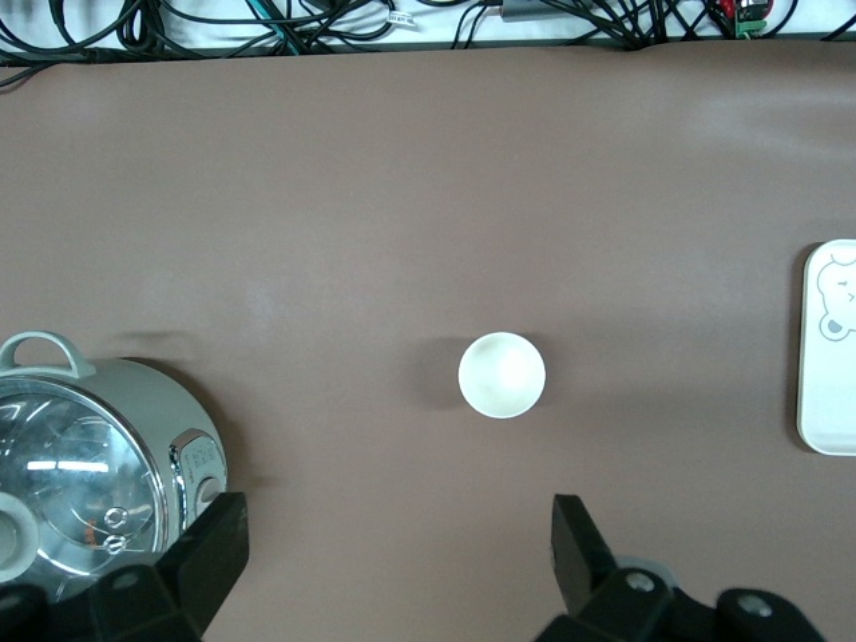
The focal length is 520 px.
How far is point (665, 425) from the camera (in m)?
0.545
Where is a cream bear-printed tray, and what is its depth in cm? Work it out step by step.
Pixel: (827, 351)
Edges: (826, 242), (826, 454)
Apparent span = 454 − 242 = 212 px
Actual span ≈ 21.9 cm
Depth = focal length × actual span ÷ apparent span = 520 × 21.9 ÷ 212 = 53.7 cm
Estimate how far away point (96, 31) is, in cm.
55.9
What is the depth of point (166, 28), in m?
0.559
